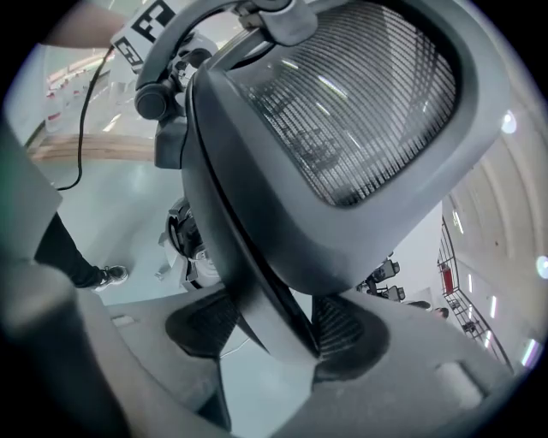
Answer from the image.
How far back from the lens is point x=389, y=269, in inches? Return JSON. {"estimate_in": 87.8}
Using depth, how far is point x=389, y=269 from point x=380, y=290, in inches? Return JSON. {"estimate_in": 19.8}
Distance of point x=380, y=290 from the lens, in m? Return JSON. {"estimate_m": 2.201}
